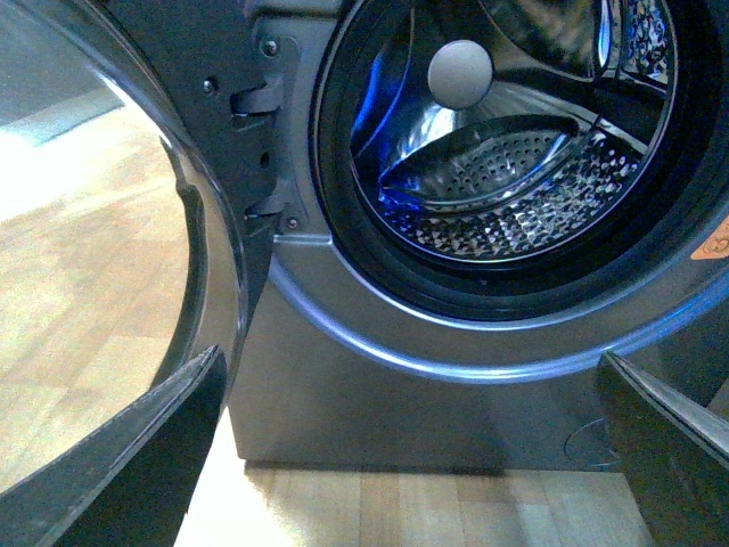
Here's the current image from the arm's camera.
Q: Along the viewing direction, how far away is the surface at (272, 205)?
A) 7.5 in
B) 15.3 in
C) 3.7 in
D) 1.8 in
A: B) 15.3 in
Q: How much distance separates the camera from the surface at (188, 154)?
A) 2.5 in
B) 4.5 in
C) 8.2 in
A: C) 8.2 in
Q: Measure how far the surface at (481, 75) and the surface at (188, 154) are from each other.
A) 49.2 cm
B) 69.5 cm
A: B) 69.5 cm
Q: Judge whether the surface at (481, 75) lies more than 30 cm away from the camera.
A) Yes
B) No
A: A) Yes
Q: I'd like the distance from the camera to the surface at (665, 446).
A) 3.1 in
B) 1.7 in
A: A) 3.1 in
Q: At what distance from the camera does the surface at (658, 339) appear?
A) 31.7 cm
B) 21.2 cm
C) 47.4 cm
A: C) 47.4 cm
